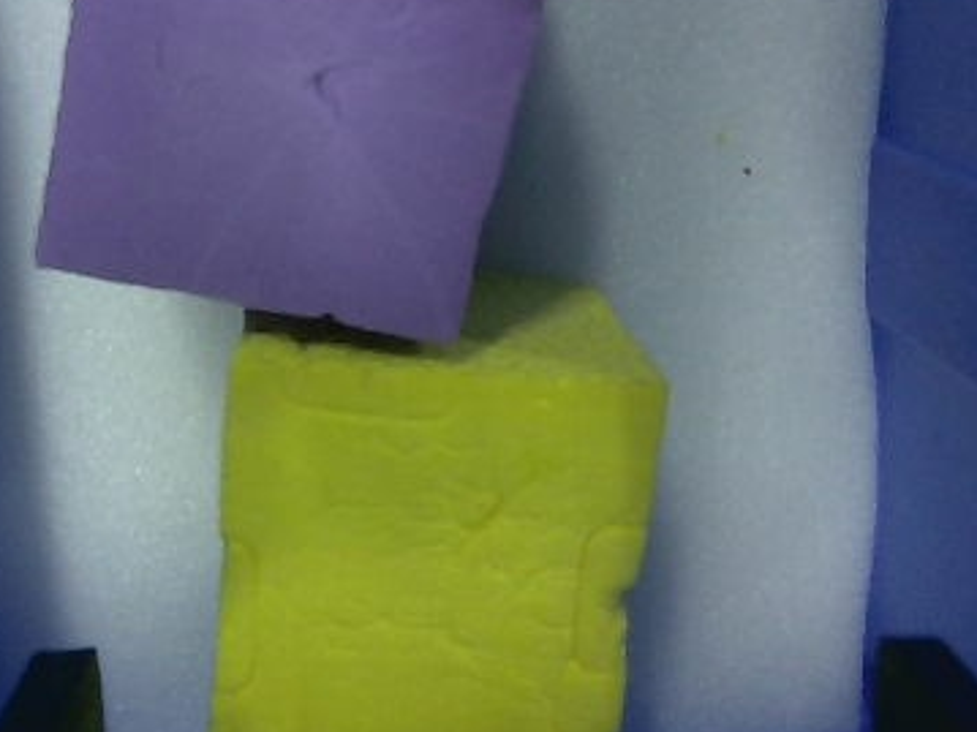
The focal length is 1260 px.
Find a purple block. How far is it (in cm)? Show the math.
Location: (306, 99)
Endpoints: (68, 30), (513, 119)
Span in pixels = sqrt((513 - 68)^2 + (119 - 30)^2) = 454 px
True span ≈ 5.7 cm
Depth = focal length * true span / span in pixels = 1260 * 5.7 / 454 = 15.8 cm
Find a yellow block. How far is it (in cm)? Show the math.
Location: (428, 561)
Endpoints: (222, 512), (645, 538)
Span in pixels = sqrt((645 - 222)^2 + (538 - 512)^2) = 424 px
True span ≈ 5.8 cm
Depth = focal length * true span / span in pixels = 1260 * 5.8 / 424 = 17.2 cm
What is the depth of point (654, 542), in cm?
23.9
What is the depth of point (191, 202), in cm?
16.3
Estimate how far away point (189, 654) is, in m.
0.243
